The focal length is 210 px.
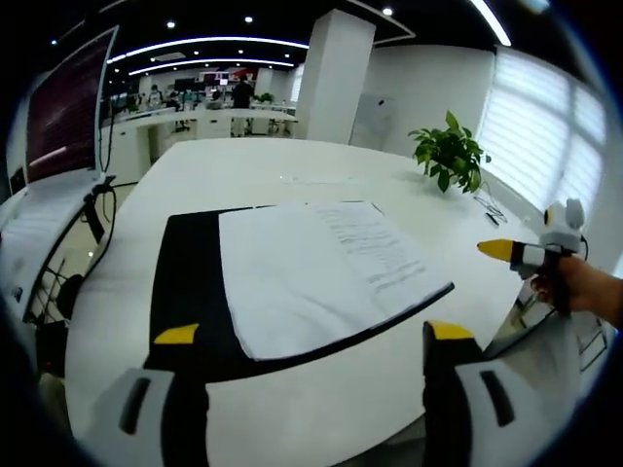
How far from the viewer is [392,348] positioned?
21.4 centimetres

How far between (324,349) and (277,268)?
133 millimetres

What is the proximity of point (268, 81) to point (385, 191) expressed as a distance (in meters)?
7.382

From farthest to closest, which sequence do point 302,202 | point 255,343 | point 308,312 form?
point 302,202 > point 308,312 > point 255,343

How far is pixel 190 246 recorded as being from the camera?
0.955 feet

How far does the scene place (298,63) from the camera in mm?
5143

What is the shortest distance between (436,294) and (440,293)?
0.040 ft

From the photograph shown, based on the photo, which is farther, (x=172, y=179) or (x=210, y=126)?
(x=210, y=126)

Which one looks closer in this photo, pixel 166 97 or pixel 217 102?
pixel 217 102

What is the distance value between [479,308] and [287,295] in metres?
0.361

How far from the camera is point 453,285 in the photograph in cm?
32.3

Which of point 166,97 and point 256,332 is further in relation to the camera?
point 166,97

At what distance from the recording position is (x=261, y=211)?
0.401 meters

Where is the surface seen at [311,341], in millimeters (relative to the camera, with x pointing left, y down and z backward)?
(1, 122, -208)

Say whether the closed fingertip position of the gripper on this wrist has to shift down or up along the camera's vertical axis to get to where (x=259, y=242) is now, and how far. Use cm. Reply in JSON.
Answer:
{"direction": "up", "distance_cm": 4.3}

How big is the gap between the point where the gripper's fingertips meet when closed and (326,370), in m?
0.115

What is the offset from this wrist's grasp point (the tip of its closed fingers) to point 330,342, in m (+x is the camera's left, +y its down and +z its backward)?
(-0.016, 0.067, -0.093)

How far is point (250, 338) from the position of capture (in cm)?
19.9

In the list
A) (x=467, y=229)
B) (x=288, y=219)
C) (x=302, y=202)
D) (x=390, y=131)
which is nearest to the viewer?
(x=288, y=219)

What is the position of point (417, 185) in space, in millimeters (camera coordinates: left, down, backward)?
(-457, -209, -802)

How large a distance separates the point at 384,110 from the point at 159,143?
3.622 m

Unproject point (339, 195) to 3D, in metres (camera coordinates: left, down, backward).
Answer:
(-0.070, -0.101, -0.539)

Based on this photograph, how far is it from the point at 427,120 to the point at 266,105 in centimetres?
379.2

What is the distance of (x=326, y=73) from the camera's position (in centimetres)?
212.6

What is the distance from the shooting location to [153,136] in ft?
6.939

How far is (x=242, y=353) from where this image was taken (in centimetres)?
18.4

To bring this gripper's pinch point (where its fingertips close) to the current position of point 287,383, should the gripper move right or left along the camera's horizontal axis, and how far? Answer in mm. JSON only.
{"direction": "left", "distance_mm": 30}
